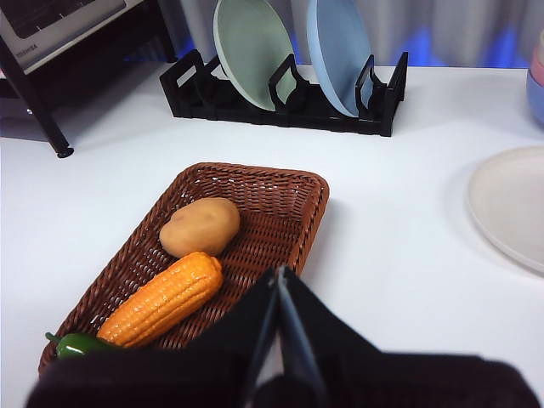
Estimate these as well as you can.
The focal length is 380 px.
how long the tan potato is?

about 0.085 metres

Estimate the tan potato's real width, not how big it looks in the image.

about 0.059 metres

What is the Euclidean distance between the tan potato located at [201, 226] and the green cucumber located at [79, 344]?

about 0.150 metres

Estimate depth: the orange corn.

about 0.359 metres

